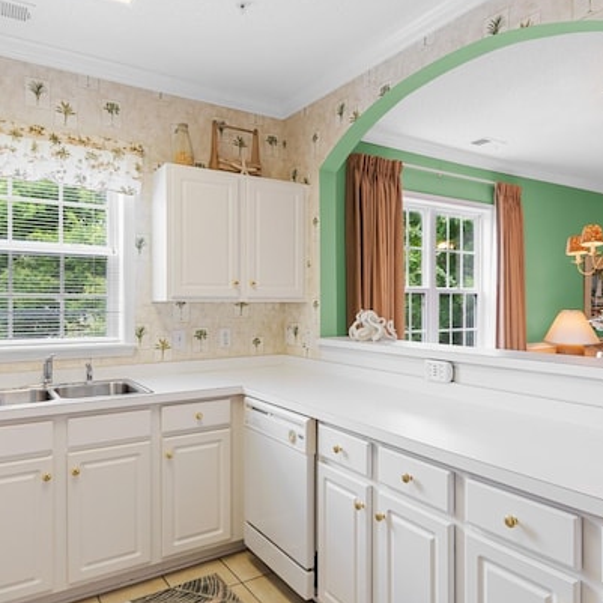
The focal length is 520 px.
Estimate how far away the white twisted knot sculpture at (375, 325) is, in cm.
287.7
